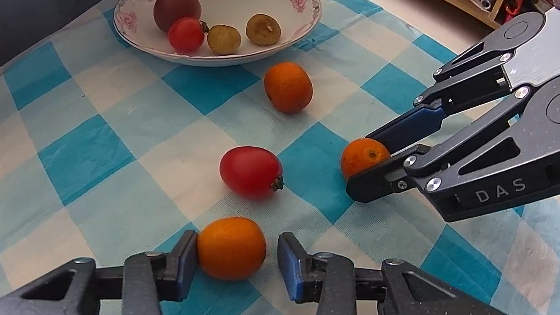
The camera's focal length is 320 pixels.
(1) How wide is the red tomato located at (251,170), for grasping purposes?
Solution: Somewhere near 3.4 cm.
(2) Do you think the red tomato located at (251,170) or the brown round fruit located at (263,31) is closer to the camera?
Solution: The red tomato, it seems.
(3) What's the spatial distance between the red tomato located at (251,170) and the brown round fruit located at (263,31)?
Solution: Looks like 13.4 cm.
